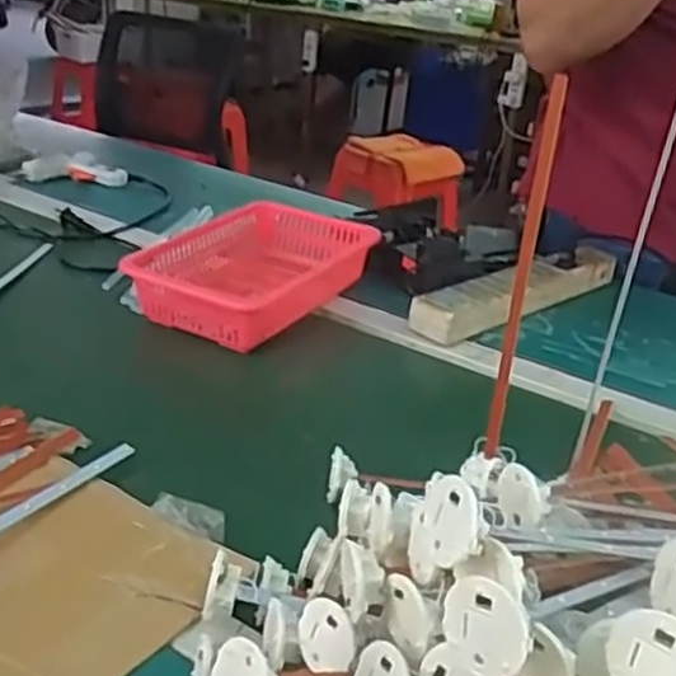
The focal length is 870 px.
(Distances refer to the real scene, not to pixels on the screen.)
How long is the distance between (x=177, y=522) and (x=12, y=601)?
0.118m

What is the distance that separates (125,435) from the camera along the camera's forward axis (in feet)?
2.213

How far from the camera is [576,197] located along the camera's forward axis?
4.126 feet

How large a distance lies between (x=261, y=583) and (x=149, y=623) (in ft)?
0.218

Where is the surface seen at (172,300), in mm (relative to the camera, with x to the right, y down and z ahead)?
(-165, -37, 860)

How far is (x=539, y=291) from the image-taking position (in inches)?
37.96

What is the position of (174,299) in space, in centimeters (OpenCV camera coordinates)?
(-16.2, -3.8, 85.8)

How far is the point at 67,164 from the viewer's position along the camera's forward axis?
4.261 feet

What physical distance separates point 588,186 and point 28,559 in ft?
3.204

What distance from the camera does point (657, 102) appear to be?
1.137 m

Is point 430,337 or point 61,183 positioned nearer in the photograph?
point 430,337

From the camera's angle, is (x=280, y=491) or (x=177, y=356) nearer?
(x=280, y=491)

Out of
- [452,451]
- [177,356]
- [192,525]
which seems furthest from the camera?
[177,356]

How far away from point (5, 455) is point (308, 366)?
1.084 feet

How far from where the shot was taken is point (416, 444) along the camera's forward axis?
2.336ft

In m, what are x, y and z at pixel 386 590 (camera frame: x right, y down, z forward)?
(0.023, 0.120, 0.416)

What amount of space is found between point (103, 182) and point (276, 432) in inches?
28.05

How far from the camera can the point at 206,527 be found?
1.841 feet

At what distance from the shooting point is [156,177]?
1316mm

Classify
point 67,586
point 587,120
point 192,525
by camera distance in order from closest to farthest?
1. point 67,586
2. point 192,525
3. point 587,120

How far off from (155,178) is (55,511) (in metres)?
0.843

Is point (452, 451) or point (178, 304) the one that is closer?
point (452, 451)

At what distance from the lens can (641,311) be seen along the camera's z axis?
1.066 metres
